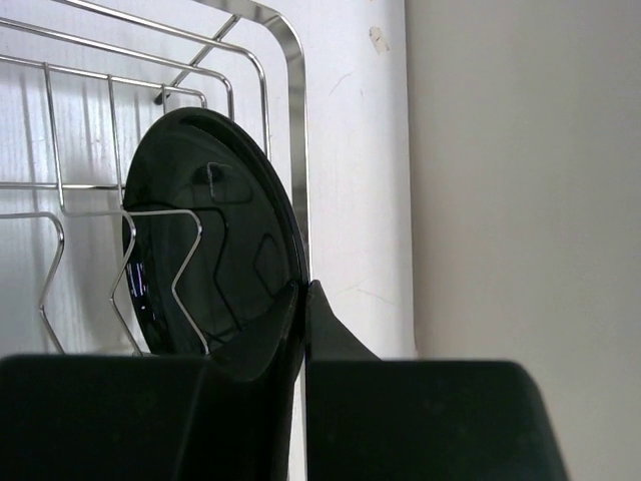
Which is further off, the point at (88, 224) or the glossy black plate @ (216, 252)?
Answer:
the point at (88, 224)
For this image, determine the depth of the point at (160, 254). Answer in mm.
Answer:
~199 mm
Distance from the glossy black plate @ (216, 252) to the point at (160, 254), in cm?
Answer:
~4.4 cm
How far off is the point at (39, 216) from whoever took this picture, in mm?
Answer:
~220 mm
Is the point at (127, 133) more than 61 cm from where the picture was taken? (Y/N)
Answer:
N
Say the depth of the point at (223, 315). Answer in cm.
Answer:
~17.8 cm
